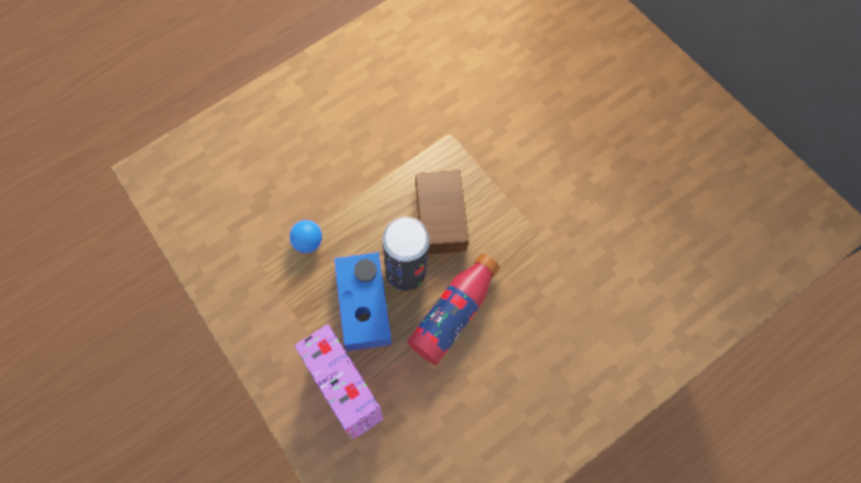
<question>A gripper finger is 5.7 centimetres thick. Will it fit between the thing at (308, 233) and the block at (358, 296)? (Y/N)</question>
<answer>N.</answer>
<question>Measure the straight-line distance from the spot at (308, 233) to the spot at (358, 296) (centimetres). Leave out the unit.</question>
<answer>10.5</answer>
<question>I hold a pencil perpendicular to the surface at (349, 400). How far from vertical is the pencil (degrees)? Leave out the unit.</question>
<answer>0</answer>
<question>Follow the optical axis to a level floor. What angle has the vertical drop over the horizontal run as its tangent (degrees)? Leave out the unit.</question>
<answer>71</answer>
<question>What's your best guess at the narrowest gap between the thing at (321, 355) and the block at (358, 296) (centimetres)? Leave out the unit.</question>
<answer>0.7</answer>
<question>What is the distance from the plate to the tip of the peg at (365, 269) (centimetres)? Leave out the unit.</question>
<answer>0.8</answer>
